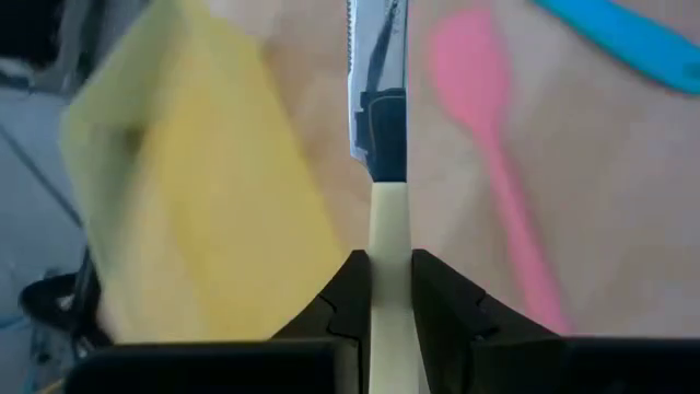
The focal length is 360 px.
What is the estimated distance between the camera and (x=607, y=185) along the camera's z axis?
17.4 centimetres

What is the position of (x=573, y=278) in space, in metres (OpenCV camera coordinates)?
(0.116, 0.041, 0.184)

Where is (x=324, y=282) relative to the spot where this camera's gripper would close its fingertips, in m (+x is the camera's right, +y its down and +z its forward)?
(-0.031, 0.042, 0.151)

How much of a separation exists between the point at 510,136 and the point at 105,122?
0.34 metres

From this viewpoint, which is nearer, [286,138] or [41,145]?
[286,138]

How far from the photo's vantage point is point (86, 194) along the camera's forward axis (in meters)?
0.30

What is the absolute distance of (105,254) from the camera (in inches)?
12.04

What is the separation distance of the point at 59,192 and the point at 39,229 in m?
0.42

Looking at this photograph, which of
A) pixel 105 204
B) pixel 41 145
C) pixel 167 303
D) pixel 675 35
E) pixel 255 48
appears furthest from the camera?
pixel 41 145

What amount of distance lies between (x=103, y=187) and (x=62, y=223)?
255.1 centimetres

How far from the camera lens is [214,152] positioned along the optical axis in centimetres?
30.4

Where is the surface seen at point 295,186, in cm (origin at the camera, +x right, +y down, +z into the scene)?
(-4.3, -1.0, 26.6)

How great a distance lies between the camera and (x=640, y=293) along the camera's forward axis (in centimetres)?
17.1

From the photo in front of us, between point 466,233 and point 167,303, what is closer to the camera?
point 466,233

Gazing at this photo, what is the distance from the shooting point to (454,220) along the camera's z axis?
0.21m

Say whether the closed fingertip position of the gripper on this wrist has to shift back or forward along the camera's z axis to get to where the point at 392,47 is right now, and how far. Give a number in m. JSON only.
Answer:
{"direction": "back", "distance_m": 0.019}

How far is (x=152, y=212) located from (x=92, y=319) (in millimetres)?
187

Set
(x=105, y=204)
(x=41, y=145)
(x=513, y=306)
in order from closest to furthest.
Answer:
(x=513, y=306) < (x=105, y=204) < (x=41, y=145)

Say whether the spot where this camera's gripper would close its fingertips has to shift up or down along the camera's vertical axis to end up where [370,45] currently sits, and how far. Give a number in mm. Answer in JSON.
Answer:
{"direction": "up", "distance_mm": 59}

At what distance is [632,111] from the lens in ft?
0.55

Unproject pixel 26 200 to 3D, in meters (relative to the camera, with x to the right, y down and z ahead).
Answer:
(-2.310, 0.003, 2.483)

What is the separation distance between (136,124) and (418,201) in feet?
0.93

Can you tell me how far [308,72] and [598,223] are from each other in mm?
200

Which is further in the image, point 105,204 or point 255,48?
point 105,204

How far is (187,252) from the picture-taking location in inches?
13.03

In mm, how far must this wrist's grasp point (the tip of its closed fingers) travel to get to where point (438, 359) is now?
37

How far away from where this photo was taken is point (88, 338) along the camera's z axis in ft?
1.33
